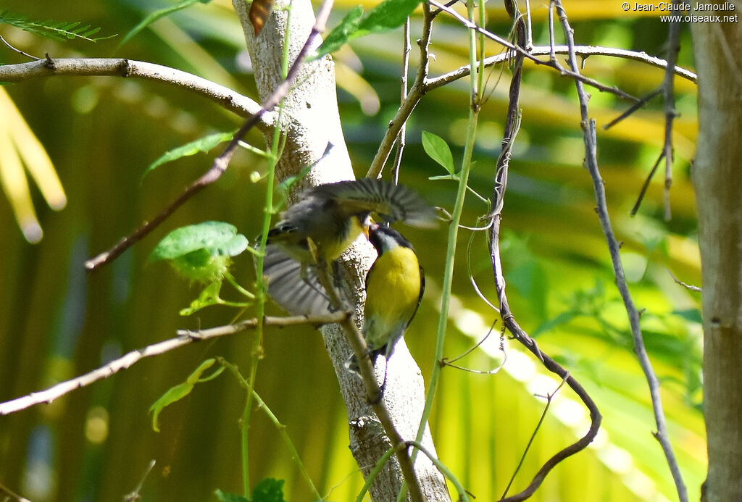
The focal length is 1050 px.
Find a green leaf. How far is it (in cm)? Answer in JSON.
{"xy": [200, 242], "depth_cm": 55.0}
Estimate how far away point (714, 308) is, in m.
0.571
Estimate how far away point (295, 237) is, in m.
0.803
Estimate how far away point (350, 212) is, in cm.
81.6
